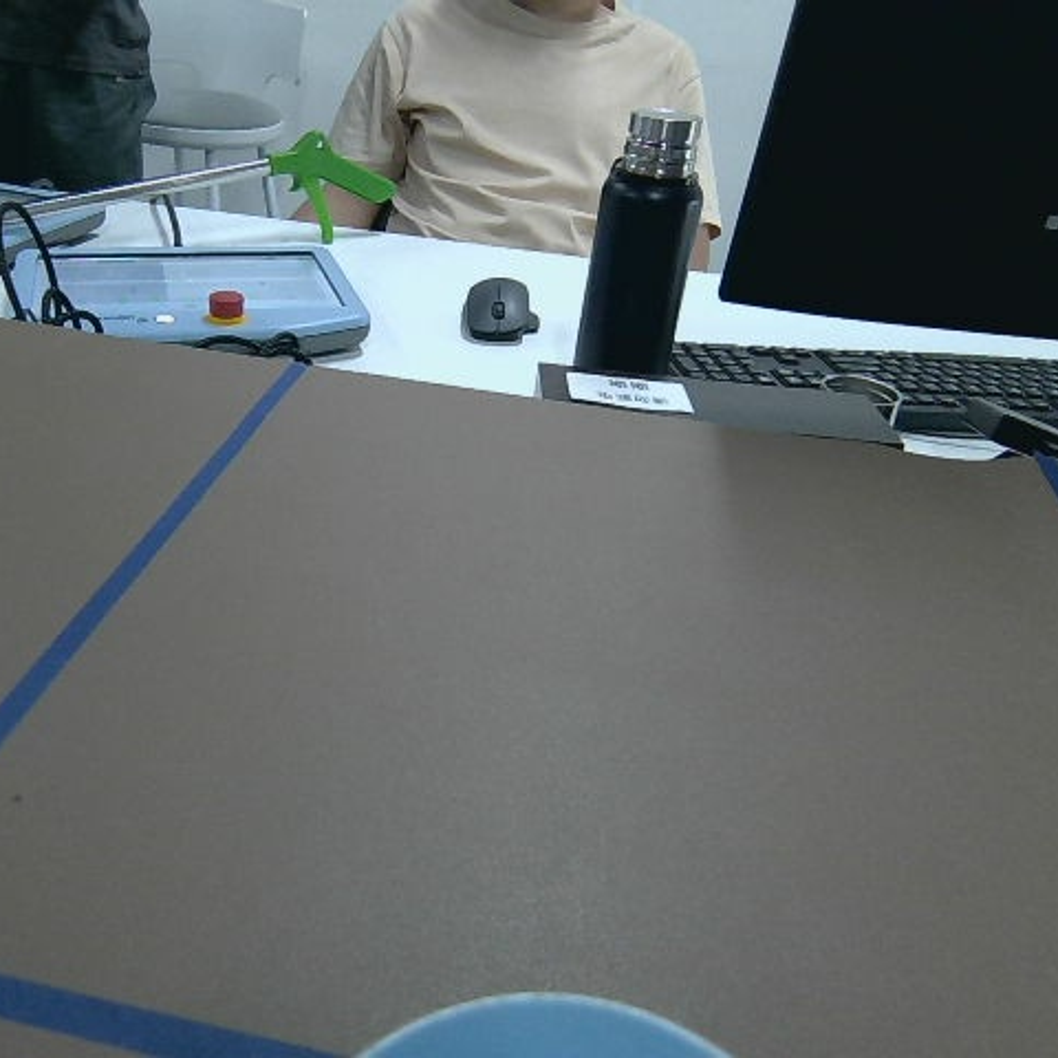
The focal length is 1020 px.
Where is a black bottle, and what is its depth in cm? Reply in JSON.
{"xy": [651, 203], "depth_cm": 69.0}
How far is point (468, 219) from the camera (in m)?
1.375
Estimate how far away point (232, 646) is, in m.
0.358
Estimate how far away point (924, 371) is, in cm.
88.3
